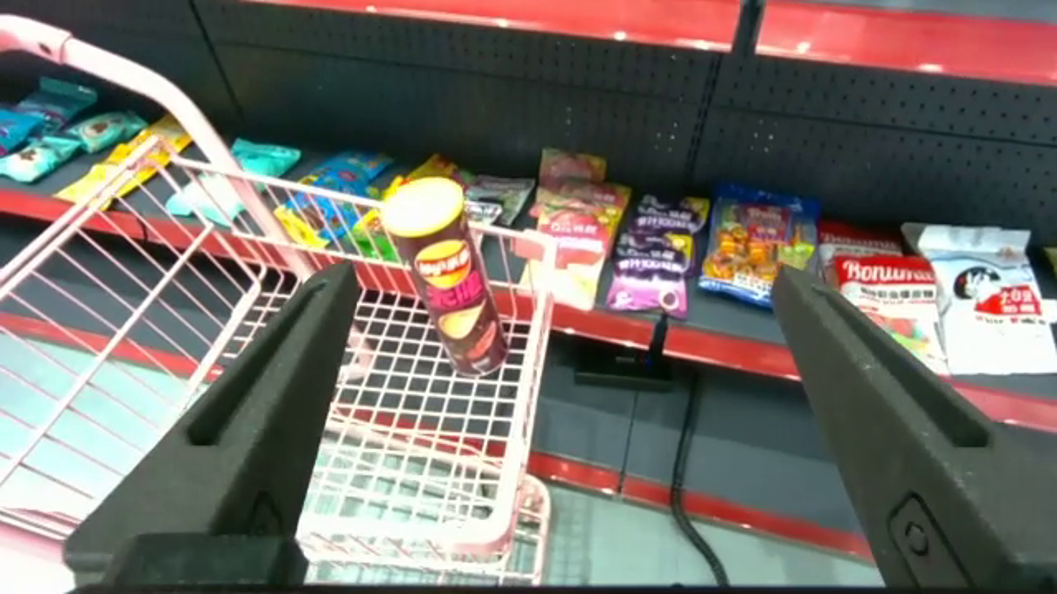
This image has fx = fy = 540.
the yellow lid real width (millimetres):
67
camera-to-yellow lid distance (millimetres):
433
